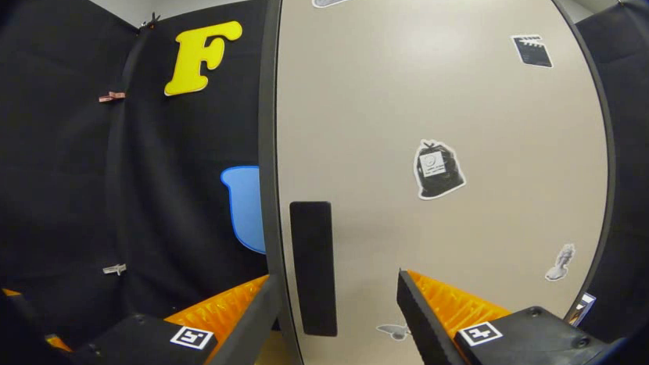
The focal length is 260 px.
Is the surface at (127, 96) out past 30 cm from the camera? Return a boolean.
true

Tell me if the surface at (249, 1) is farther away than the surface at (418, 70). Return a boolean.
true

Estimate how far from the lens the surface at (430, 295) is.
The camera is 10.8 cm from the surface at (430, 295).

If I'm looking through this camera, how far away is the surface at (371, 138)?
The surface at (371, 138) sits about 21.2 cm away.

need distance the surface at (127, 96) to the surface at (286, 42)
Close to 75.5 cm.

Can you tell how far the surface at (335, 63) is from the camera?
It's 21.5 cm away.

Length of the straight line joining the surface at (371, 138) and the surface at (335, 63)?
Somewhere around 9.1 cm.

